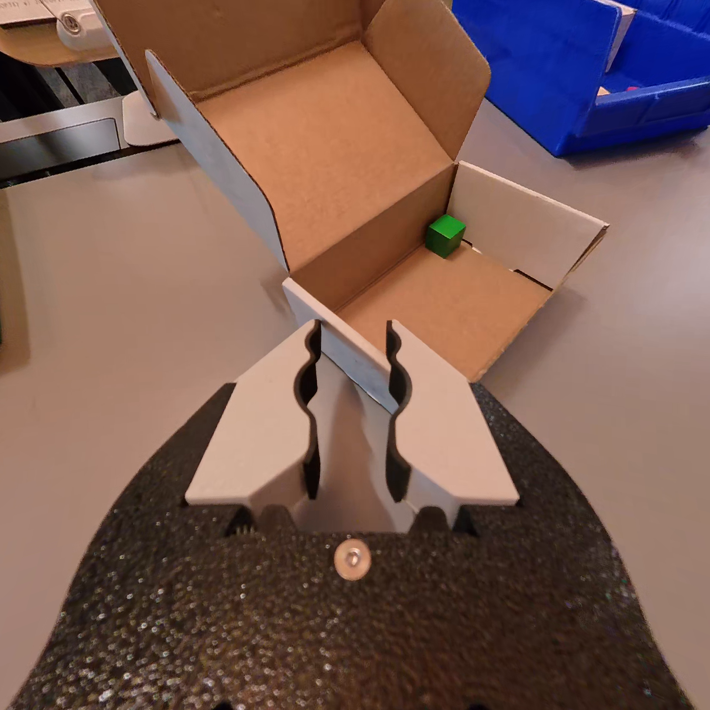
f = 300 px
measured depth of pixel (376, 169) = 18.7 cm.
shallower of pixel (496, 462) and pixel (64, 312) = Pixel (496, 462).
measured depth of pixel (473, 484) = 6.6 cm.
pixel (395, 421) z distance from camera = 8.1 cm.
